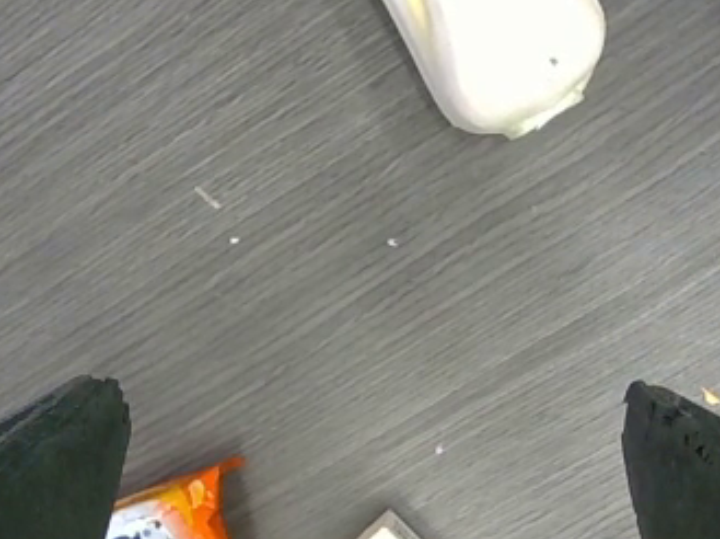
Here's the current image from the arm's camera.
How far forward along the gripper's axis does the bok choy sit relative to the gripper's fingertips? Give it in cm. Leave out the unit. 12.3
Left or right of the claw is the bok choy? right
